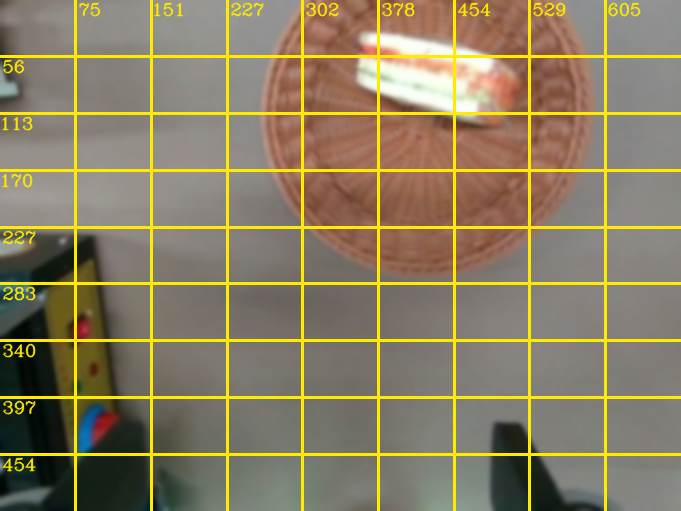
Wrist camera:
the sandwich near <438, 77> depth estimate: 17.8 inches
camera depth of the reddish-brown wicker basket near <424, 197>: 22.9 inches
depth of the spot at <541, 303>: 24.5 inches
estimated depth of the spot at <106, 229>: 25.2 inches
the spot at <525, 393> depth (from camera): 25.9 inches
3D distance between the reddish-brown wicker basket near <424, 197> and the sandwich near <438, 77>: 6.0 inches
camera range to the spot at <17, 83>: 23.5 inches
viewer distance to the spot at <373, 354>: 26.0 inches
